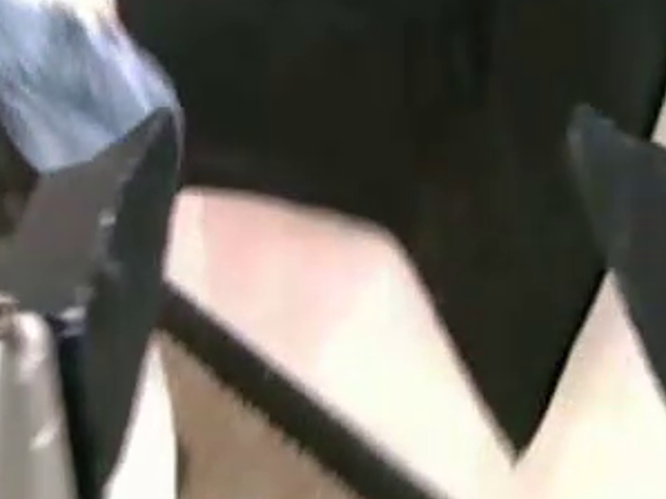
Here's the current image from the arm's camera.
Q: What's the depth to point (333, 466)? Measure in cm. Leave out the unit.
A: 61.3
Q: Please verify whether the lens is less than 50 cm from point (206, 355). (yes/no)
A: no
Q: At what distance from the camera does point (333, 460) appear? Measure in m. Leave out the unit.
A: 0.612
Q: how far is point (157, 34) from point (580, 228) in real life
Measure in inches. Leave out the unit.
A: 9.8
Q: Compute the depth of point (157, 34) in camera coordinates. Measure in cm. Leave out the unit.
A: 41.7
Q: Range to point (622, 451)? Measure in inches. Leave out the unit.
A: 17.5
